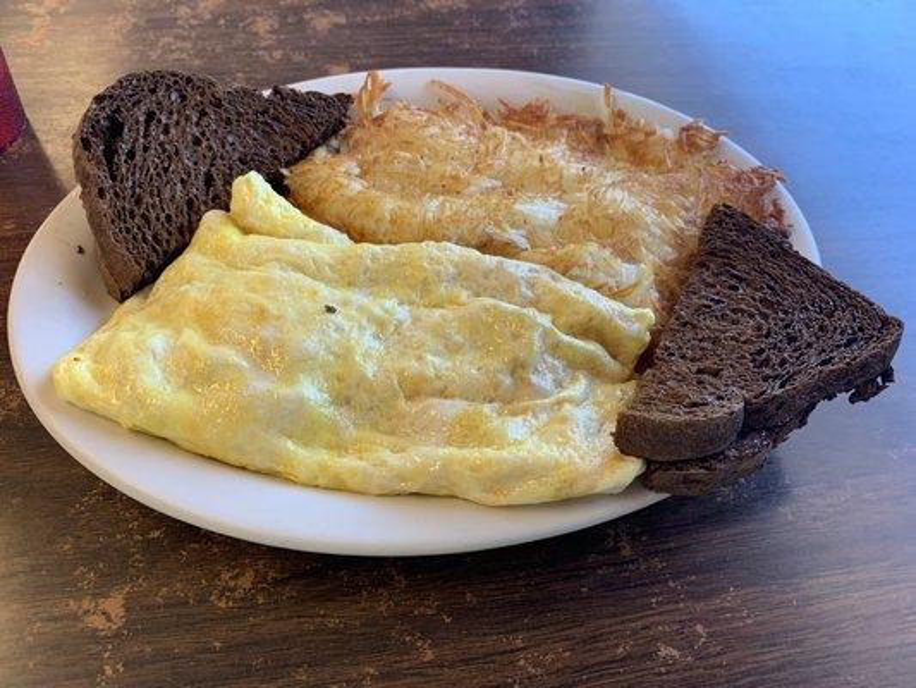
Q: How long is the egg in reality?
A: 197 millimeters, roughly.
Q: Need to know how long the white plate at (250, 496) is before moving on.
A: 256 millimeters, roughly.
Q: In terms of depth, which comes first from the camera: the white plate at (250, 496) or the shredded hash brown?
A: Should be the white plate.
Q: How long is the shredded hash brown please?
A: It measures roughly 206 millimeters.
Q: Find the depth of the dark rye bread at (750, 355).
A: Somewhere near 463 millimeters.
